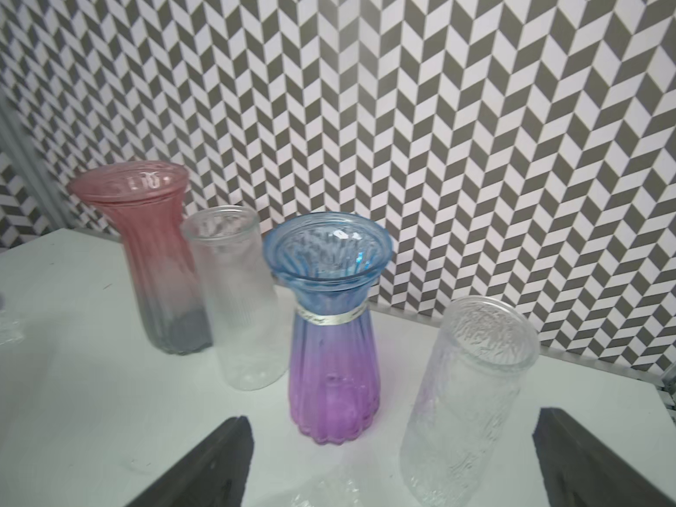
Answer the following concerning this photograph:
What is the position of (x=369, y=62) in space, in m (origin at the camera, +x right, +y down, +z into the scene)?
(0.041, -0.220, 0.362)

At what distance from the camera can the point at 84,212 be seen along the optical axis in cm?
65.8

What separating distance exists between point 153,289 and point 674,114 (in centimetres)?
61.0

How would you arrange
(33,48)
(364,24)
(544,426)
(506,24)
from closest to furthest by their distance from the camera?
(544,426)
(506,24)
(364,24)
(33,48)

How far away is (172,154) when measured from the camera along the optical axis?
0.529m

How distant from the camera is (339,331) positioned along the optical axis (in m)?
0.245

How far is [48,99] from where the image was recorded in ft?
1.830

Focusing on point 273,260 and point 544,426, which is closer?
point 544,426

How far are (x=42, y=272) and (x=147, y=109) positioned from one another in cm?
31.4

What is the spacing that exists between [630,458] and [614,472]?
1.402 ft

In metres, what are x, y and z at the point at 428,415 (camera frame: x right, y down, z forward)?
(0.069, 0.115, 0.213)

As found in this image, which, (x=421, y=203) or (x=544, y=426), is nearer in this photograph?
(x=544, y=426)

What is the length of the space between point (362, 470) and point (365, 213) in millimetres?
315

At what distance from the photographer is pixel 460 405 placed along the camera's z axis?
18.6 centimetres

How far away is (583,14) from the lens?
10.72 inches

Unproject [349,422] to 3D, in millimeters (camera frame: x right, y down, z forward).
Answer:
(14, 160, 293)

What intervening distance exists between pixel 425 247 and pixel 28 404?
0.518 meters

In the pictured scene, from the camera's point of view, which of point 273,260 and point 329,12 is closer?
point 273,260

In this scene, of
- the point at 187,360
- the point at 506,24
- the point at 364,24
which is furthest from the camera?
the point at 187,360

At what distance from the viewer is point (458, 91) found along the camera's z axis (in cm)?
34.4

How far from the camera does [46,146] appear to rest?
0.614 meters

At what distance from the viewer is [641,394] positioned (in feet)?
1.218

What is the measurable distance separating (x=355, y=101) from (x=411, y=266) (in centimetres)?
24.5
